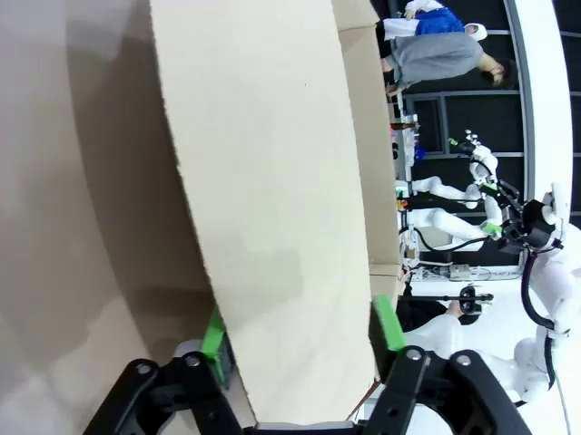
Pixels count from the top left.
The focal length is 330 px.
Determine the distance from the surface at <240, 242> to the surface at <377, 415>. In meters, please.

0.083 m.

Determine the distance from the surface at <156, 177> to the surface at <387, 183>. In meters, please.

0.351 m.

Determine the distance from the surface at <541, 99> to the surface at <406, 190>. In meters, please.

2.747 m.

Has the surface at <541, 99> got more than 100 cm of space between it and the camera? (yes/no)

Yes.

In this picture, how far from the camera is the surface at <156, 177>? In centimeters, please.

17.6 cm.

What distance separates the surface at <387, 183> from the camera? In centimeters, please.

45.3 cm.

